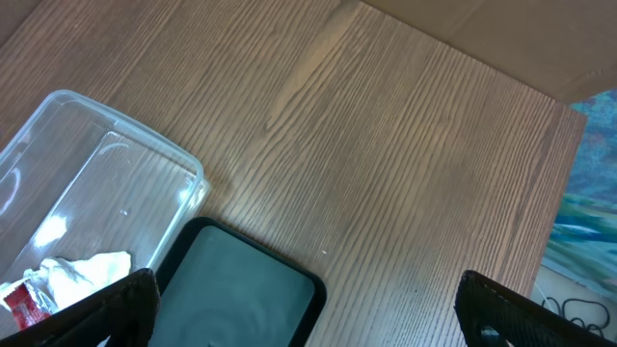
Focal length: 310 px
lateral gap from the fingertips to the crinkled red snack wrapper at x=31, y=309: Left: 31 cm.
fingers to the crinkled red snack wrapper at x=31, y=309 forward along the gripper's axis: 18 cm.
Wrist-cam up/down from the gripper axis toward the crinkled red snack wrapper at x=31, y=309: Down.
